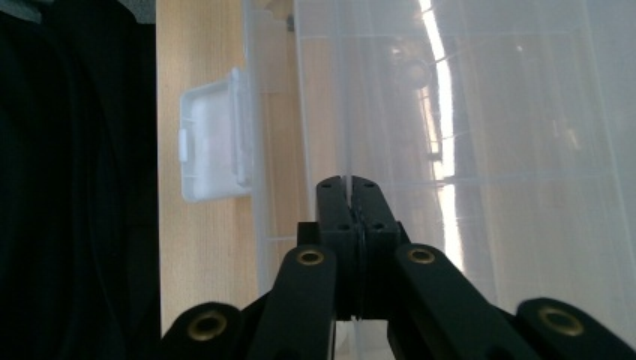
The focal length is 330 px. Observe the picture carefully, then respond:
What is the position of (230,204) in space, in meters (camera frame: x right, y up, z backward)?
(-0.068, -0.019, -0.257)

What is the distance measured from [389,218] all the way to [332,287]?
31 mm

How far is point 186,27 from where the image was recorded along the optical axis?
277 mm

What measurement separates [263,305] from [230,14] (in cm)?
28.3

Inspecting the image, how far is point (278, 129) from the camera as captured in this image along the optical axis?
0.269 meters

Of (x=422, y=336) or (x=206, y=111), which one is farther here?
(x=206, y=111)

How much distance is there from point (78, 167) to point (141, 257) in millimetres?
84

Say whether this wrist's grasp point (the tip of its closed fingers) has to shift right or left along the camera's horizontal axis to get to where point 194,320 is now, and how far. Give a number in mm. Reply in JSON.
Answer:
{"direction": "left", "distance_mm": 30}

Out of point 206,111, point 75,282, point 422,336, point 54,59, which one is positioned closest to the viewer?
point 422,336

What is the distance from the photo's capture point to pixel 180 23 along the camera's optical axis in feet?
0.911

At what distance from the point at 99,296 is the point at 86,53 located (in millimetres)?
209

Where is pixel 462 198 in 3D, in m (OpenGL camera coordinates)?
(0.107, -0.013, -0.238)

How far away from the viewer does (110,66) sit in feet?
0.954

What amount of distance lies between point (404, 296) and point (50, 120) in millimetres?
277

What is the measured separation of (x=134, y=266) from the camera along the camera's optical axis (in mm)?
265

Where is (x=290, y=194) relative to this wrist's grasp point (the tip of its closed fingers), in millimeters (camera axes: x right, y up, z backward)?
(-30, -2, -150)

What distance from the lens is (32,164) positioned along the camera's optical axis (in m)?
0.213

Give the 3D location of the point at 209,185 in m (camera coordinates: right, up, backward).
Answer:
(-0.062, -0.002, -0.188)

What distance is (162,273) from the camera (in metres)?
0.244

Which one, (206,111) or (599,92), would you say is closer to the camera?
(206,111)

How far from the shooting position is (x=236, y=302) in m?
0.245

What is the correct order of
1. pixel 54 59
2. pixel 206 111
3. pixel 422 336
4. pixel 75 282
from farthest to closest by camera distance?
1. pixel 54 59
2. pixel 75 282
3. pixel 206 111
4. pixel 422 336

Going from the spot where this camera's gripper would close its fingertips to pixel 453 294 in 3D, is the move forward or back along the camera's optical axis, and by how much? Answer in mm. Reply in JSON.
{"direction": "back", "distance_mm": 53}

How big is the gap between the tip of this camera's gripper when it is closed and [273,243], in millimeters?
67

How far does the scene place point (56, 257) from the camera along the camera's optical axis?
22.6 cm

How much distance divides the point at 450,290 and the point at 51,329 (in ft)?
0.942

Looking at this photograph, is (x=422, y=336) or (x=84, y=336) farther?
(x=84, y=336)
